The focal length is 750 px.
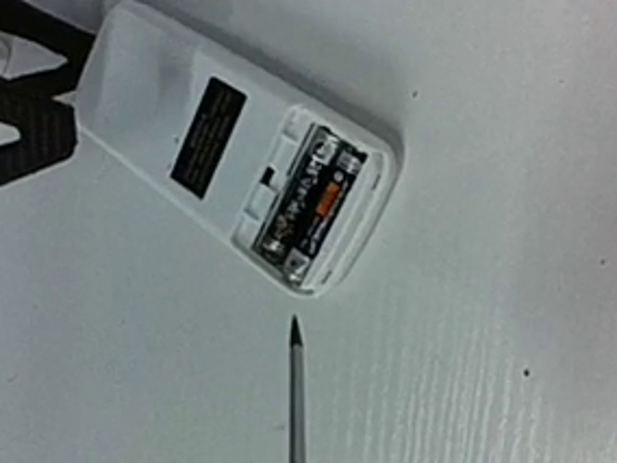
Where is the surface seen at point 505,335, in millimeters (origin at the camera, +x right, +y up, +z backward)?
(55, -29, -204)

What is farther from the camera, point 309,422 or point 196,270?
point 196,270

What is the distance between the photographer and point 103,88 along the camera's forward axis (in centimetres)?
27.2

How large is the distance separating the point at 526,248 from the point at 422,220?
0.108ft

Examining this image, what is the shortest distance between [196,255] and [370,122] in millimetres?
82

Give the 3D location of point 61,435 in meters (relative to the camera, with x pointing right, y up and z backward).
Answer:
(-0.110, -0.090, -0.312)

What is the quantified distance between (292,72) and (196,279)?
8.1 centimetres

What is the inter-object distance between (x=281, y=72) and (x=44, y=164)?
86 millimetres

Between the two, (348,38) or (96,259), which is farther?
(96,259)

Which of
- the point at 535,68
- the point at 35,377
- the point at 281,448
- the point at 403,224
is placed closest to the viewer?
the point at 535,68

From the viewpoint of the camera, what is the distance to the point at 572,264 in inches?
7.60

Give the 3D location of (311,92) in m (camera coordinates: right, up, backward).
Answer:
(0.001, 0.045, -0.239)

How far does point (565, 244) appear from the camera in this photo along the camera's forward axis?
195mm

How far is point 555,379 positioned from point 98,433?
0.19m

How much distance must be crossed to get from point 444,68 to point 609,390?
10.3 centimetres

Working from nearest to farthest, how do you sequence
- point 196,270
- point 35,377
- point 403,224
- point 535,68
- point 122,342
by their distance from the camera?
point 535,68 → point 403,224 → point 196,270 → point 122,342 → point 35,377

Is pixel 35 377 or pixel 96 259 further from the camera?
pixel 35 377

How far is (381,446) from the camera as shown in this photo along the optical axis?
0.738ft

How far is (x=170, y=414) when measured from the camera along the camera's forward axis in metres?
0.27

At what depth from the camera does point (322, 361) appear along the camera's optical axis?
237mm

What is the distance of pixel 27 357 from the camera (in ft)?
1.07

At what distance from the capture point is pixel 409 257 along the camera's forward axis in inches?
8.67

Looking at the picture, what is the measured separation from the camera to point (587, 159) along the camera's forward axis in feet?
0.63
